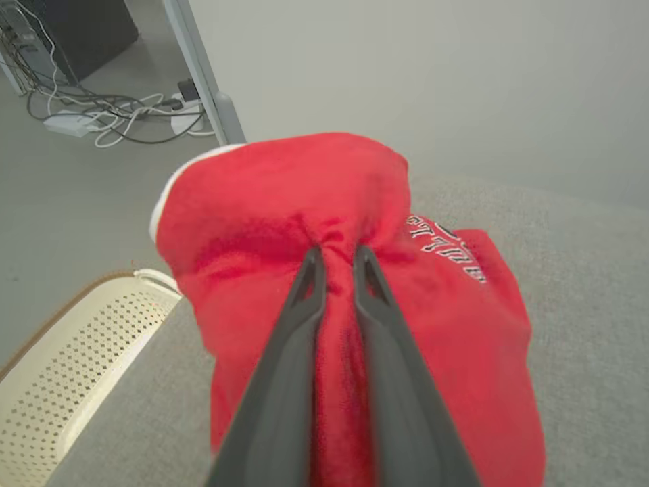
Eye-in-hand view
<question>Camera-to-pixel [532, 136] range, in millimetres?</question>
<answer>Pixel [532, 136] is at a depth of 463 mm.</answer>
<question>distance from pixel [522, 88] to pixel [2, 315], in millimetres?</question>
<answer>The segment joining pixel [522, 88] and pixel [2, 315] has a length of 1101 mm.</answer>
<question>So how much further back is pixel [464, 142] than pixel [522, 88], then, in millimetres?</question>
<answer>The offset in depth of pixel [464, 142] relative to pixel [522, 88] is 97 mm.</answer>
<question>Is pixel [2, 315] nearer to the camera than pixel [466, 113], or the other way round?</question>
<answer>From the camera's viewpoint, the closer of pixel [466, 113] and pixel [2, 315] is pixel [466, 113].</answer>
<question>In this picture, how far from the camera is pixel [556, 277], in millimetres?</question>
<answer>The camera's distance to pixel [556, 277] comes out to 199 mm.</answer>
